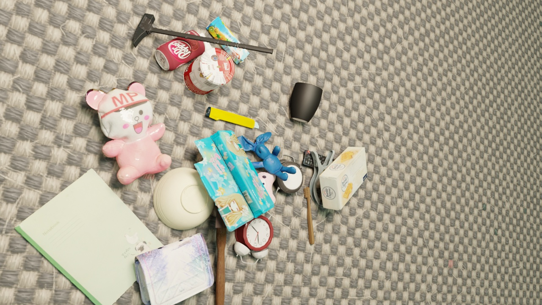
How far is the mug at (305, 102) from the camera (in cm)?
113.3
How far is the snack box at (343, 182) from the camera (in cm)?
113.9
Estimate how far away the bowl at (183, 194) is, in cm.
91.2
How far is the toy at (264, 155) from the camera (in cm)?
103.5
